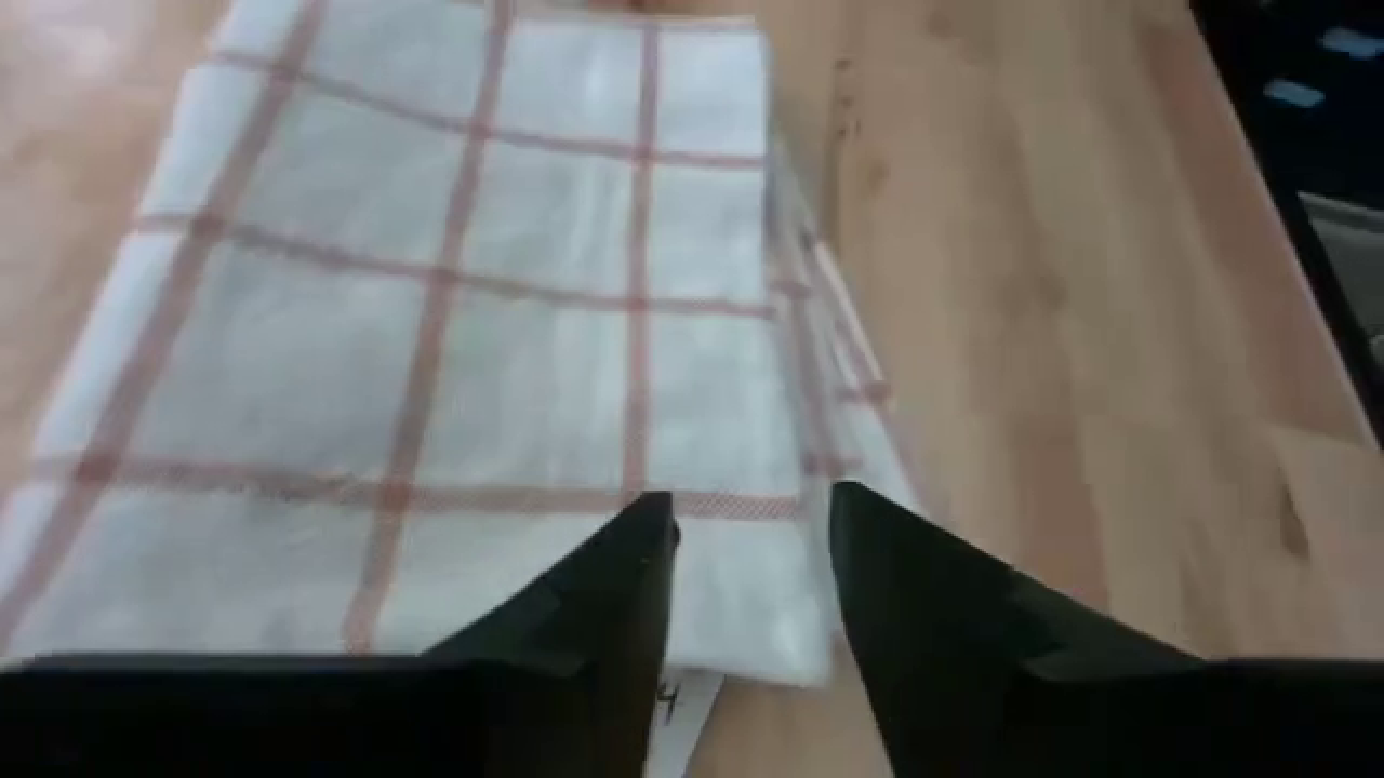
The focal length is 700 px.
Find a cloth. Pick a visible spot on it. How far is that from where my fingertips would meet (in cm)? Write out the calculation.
Where the fingertips would meet: pixel (762, 518), depth ≈ 11.0 cm
Cloth: pixel (455, 331), depth ≈ 21.2 cm
Ahead = object depth − fingertip depth = 21.2 − 11.0 = 10.2 cm
Right of the fingertips ≈ -8.3 cm
Down from the fingertips ≈ -3.8 cm
Total distance = √(ahead² + right² + down²) = √(10.2² + (-8.3)² + (-3.8)²) = 13.7 cm
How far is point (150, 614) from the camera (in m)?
0.163
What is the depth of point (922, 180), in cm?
29.3
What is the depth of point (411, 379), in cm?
20.3
